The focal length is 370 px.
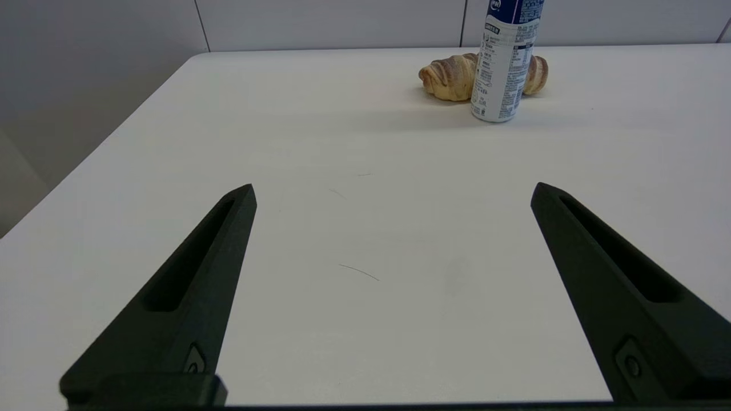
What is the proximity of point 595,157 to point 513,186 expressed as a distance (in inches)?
3.84

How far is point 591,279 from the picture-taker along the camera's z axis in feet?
0.284

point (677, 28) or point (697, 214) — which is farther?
point (677, 28)

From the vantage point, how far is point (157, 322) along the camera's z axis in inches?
2.64

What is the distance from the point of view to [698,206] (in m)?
0.288

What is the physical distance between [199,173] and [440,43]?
43.0 centimetres

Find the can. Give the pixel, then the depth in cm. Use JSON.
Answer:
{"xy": [502, 63], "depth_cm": 35.2}

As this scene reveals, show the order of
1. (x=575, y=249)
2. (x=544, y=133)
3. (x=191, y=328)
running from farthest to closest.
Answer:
(x=544, y=133)
(x=575, y=249)
(x=191, y=328)

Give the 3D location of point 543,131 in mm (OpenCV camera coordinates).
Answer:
(179, -82, 380)

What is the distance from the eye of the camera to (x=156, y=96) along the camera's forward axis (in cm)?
46.8

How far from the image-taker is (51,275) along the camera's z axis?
0.822 feet

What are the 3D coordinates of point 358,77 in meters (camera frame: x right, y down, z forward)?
(-0.016, -0.179, 0.495)

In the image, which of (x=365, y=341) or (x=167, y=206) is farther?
(x=167, y=206)

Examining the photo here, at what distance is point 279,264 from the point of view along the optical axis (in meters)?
0.254

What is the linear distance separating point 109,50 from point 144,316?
2.194 feet

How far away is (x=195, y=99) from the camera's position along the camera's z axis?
456 millimetres

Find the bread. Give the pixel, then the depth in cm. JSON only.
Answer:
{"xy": [450, 75], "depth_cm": 41.0}

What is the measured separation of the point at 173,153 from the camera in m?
0.365

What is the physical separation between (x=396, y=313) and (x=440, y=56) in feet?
1.464
